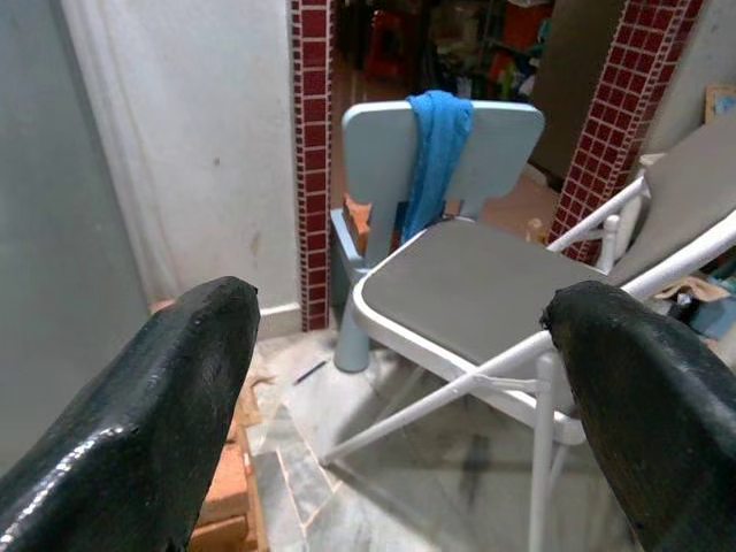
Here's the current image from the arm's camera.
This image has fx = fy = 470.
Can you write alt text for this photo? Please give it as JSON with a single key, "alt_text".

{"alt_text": "A grey folding chair with a white frame and a pale blue chair beside a red-tiled doorway, seen between two dark gripper fingers."}

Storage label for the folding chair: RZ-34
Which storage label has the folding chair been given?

The folding chair's storage label is RZ-34.

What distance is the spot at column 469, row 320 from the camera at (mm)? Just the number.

688

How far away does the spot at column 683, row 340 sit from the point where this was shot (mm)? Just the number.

69

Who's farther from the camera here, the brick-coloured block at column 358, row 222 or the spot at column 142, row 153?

brick-coloured block at column 358, row 222

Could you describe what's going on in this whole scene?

A folding chair with a white frame and grey seat stands on a tiled floor, with a pale blue chair behind it near a doorway. Reddish-orange bricks lie on the floor to the left, and a cluttered, dim room is visible beyond the doorway. Two dark gripper fingers reach in from the lower corners.

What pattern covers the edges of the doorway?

A grid of small dark red tiles

